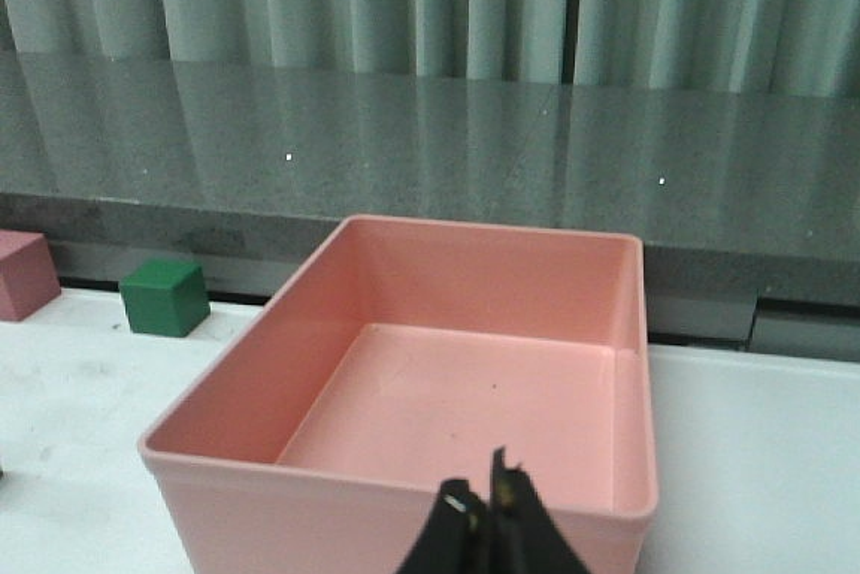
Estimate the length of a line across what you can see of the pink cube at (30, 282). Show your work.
Actual size ≈ 6.9 cm
Opposite edges: (30, 233), (30, 313)
Apparent size = 313 - 233 = 80 px
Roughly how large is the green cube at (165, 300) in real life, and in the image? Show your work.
Actual size ≈ 6.8 cm
Opposite edges: (156, 260), (173, 335)
Apparent size = sqrt((173 - 156)^2 + (335 - 260)^2) = 77 px
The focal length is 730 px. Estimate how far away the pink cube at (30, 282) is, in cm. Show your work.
Distance from the camera = focal length * actual size / apparent size = 730 * 6.9 / 80 = 63.0 cm
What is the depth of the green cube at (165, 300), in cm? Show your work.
Distance from the camera = focal length * actual size / apparent size = 730 * 6.8 / 77 = 64.5 cm
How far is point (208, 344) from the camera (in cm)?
61.7
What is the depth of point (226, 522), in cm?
35.4
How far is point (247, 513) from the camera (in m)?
0.347
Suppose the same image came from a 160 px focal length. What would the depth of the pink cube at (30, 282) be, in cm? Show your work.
Distance from the camera = focal length * actual size / apparent size = 160 * 6.9 / 80 = 13.8 cm
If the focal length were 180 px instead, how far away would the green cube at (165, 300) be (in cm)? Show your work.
Distance from the camera = focal length * actual size / apparent size = 180 * 6.8 / 77 = 15.9 cm
